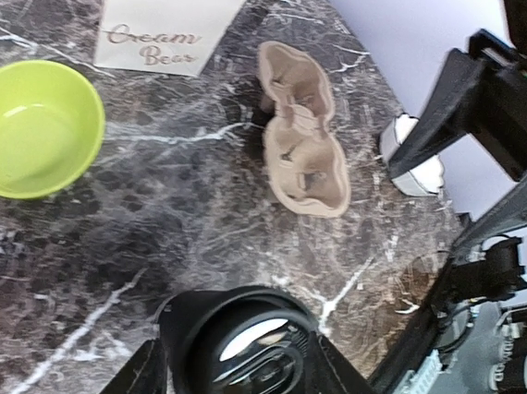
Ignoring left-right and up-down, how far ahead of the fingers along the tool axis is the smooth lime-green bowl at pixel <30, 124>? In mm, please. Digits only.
162
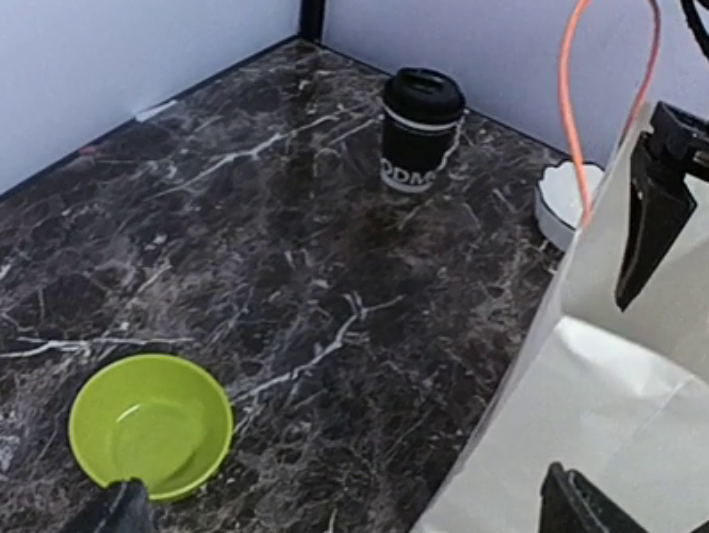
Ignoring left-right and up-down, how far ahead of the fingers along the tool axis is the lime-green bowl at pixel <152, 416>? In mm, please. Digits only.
252
